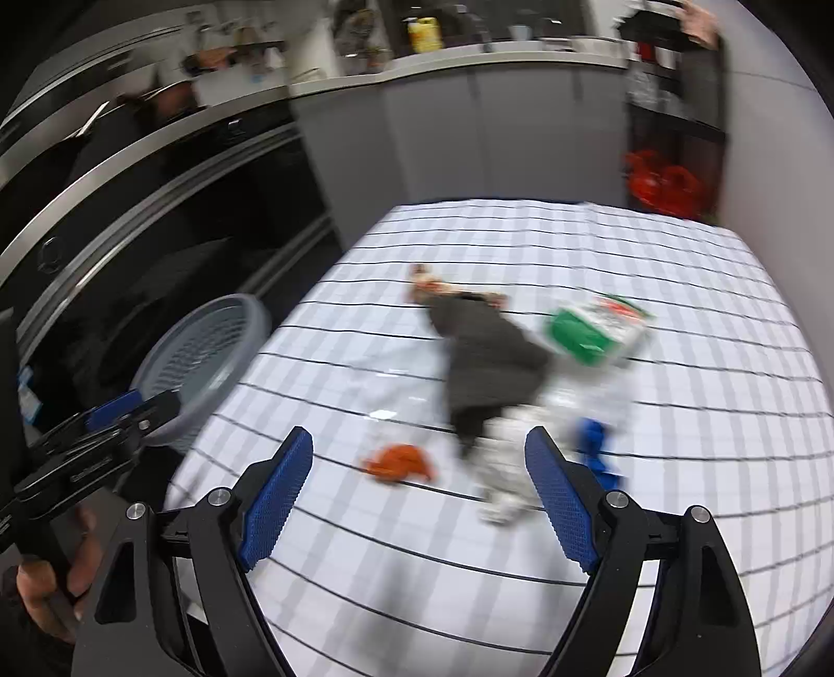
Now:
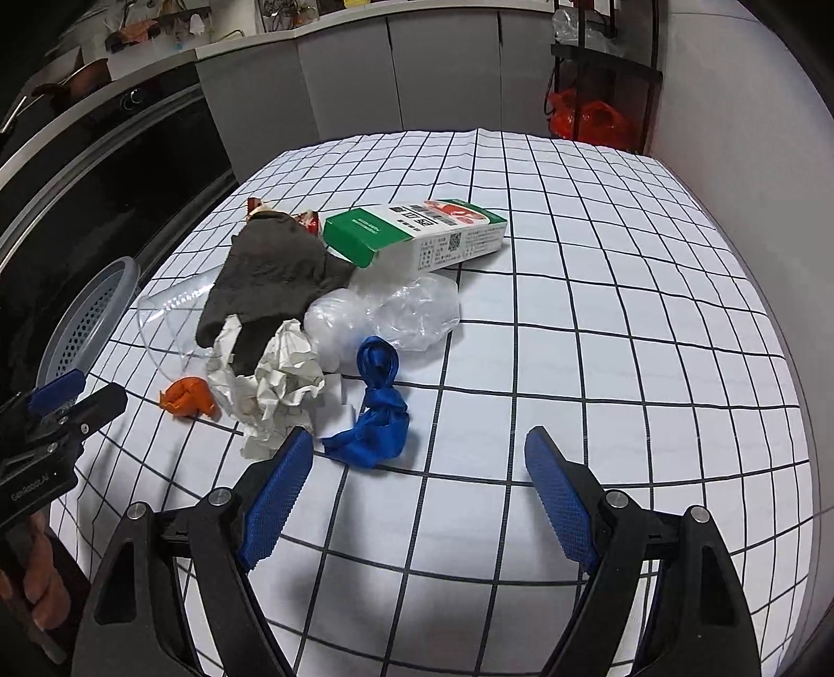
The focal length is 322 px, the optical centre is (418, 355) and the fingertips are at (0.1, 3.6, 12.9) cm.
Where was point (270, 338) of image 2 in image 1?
[507, 418]
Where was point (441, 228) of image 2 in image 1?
[632, 332]
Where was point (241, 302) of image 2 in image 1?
[480, 385]
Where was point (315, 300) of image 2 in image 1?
[539, 387]
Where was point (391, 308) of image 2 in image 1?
[599, 397]
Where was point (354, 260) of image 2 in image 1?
[575, 358]
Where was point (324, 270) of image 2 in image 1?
[529, 357]
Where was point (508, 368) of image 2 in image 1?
[664, 440]
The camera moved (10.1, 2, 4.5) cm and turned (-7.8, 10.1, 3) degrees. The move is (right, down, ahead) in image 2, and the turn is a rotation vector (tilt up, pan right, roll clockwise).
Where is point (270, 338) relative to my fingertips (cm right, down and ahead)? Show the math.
Same point in image 1: (507, 418)
Lens distortion: too large to triangulate
Depth by eye ≈ 16.1 cm
Right of the camera ≈ -8.1 cm
Down from the camera ≈ -1.0 cm
Offset = (right, down, depth) − fingertips = (-8.1, -1.0, 16.1) − (0.1, 3.6, 12.9) = (-8.2, -4.6, 3.2) cm
Between the fingers? no
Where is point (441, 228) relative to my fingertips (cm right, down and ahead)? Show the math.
Same point in image 1: (632, 332)
Lens distortion: too large to triangulate
Depth by eye ≈ 17.5 cm
Right of the camera ≈ 1.3 cm
Down from the camera ≈ -7.4 cm
Offset = (right, down, depth) − fingertips = (1.3, -7.4, 17.5) − (0.1, 3.6, 12.9) = (1.2, -11.0, 4.6) cm
Between the fingers? no
